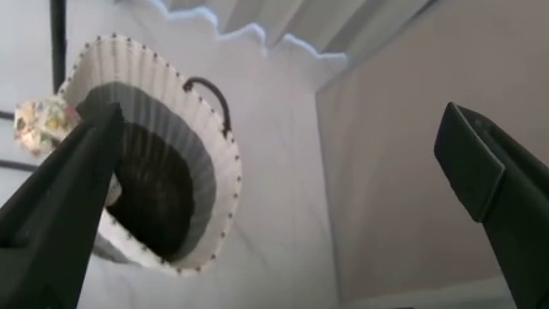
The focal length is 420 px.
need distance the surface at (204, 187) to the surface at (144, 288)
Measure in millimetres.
349 millimetres
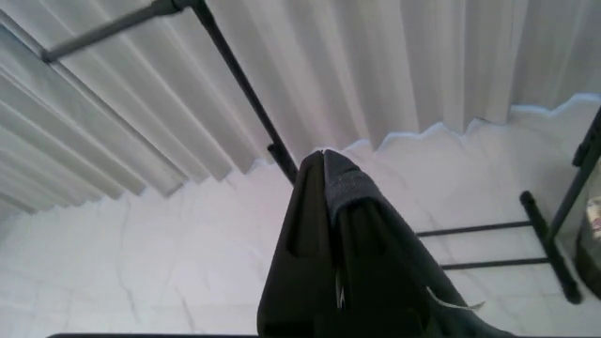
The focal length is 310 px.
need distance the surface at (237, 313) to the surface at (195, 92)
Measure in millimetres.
1028 millimetres
